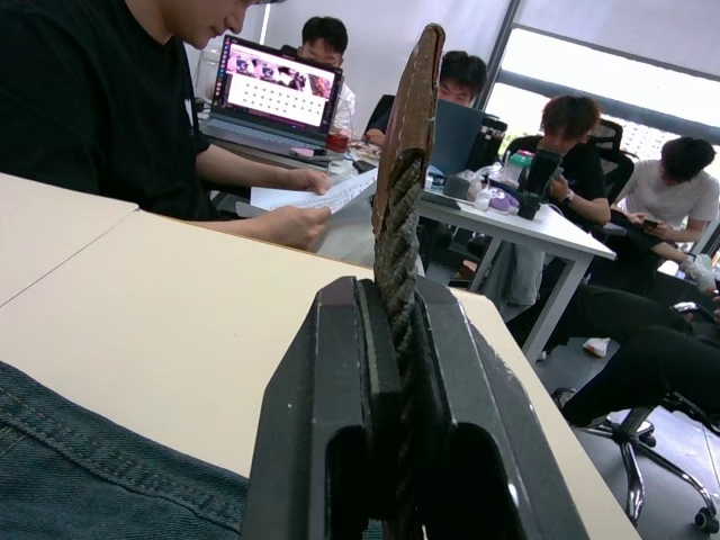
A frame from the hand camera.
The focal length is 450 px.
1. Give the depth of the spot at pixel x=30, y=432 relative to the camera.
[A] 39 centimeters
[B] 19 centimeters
[B] 19 centimeters
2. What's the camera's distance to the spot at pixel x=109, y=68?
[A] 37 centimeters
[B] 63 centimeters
[B] 63 centimeters
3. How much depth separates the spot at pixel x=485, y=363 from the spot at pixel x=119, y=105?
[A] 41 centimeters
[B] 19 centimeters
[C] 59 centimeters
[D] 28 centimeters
[C] 59 centimeters
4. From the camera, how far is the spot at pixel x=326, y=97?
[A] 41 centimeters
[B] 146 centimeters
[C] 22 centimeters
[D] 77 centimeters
[B] 146 centimeters
